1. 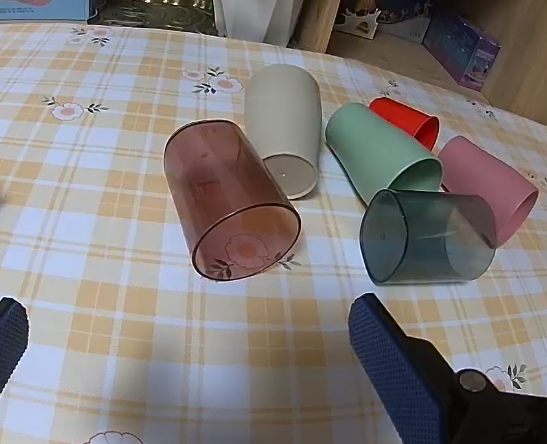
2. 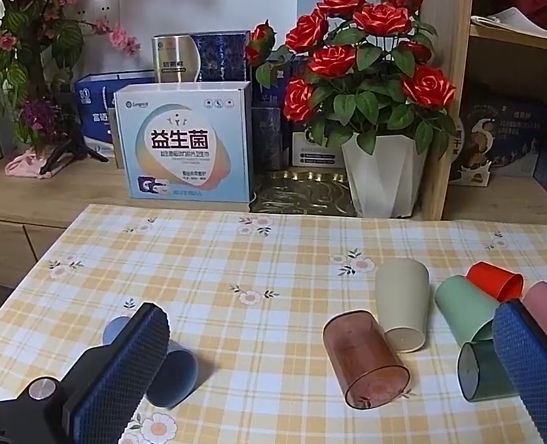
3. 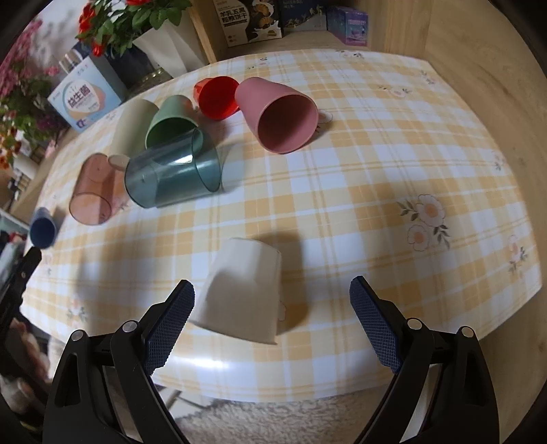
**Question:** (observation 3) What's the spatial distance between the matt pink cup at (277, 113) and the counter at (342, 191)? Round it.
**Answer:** 13 cm.

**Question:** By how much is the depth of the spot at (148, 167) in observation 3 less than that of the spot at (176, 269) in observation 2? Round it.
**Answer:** 43 cm.

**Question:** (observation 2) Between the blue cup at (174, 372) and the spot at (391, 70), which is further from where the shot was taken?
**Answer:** The spot at (391, 70).

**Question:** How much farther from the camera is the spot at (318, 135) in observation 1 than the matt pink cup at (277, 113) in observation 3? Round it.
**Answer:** 8 cm.

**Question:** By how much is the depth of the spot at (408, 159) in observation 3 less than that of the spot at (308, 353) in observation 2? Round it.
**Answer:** 26 cm.

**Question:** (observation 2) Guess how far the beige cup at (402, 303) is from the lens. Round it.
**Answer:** 45 cm.

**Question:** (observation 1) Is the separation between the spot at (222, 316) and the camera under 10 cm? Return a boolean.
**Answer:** False

